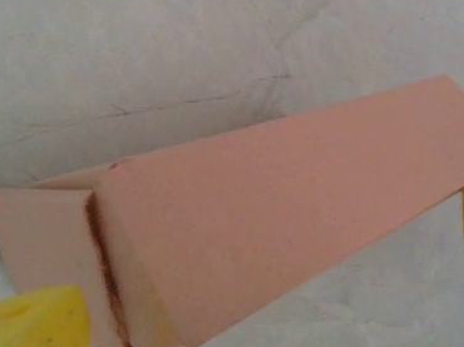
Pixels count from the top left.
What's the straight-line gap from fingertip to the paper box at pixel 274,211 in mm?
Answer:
27 millimetres.
